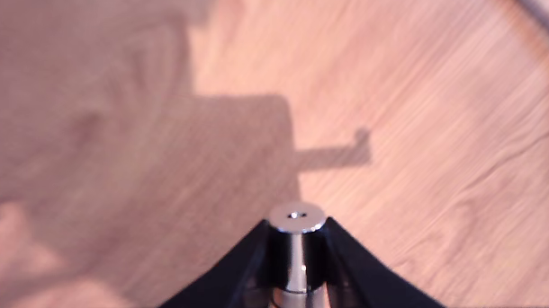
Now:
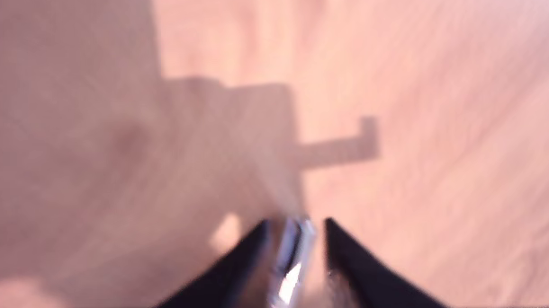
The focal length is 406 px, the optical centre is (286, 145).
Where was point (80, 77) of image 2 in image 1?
out of view
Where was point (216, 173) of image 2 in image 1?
[113, 92]
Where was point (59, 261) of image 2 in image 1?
out of view
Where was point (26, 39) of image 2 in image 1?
out of view
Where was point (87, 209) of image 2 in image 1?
out of view
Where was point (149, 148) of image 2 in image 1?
[25, 64]
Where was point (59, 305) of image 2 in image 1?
out of view
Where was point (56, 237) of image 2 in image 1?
out of view
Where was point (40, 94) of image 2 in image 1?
out of view
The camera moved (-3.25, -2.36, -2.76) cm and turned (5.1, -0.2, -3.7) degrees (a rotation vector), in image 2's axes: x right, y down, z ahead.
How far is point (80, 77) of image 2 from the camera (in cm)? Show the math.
Same point in image 1: out of view, so can't triangulate
Depth: about 17.0 cm
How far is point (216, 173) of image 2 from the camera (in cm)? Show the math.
Same point in image 1: (113, 92)
Lens distortion: small
With the camera's turn undone = (113, 92) rotated by (-5.1, 0.2, 3.7) degrees = (119, 118)
Parallax in x = 119 - 216 = -97 px
Pixels from centre = 119 - 286 = -167 px
Depth = (focal length * move right - pixels from centre * move ahead) / parallax = (406 * (-3.25) - (-167) * (-2.76)) / (-97) = (-1319.5 - 460.92) / (-97) = -1780.42 / (-97) = 18.4 cm
